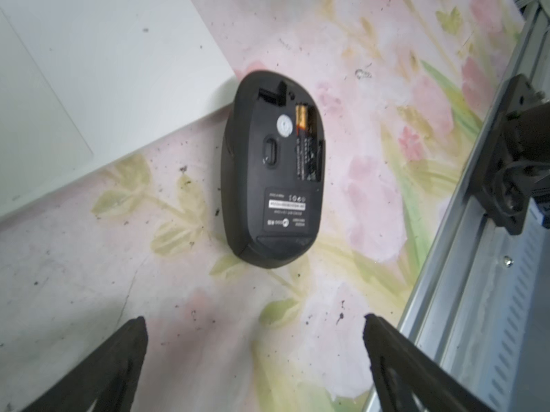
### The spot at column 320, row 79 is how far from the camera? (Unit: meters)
0.176 m

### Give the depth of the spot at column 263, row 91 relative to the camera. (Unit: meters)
0.117 m

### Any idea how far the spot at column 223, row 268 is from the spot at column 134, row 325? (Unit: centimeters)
4.9 cm

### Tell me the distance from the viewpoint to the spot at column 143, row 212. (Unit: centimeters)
11.1 cm

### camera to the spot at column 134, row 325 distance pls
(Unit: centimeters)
8.5 cm

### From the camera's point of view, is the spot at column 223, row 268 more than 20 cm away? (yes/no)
no

